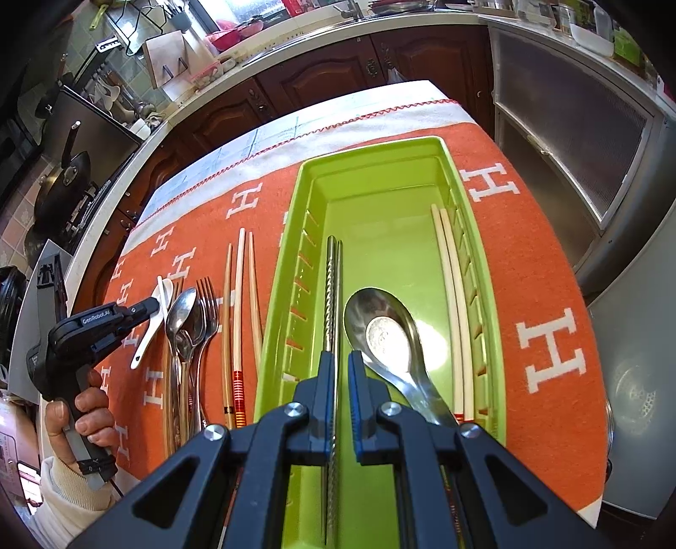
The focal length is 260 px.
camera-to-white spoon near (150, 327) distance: 22.6 centimetres.
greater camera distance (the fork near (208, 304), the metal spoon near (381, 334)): The fork.
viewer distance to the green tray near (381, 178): 20.3 centimetres.
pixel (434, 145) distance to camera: 17.0 centimetres.
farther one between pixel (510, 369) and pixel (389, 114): Pixel (389, 114).
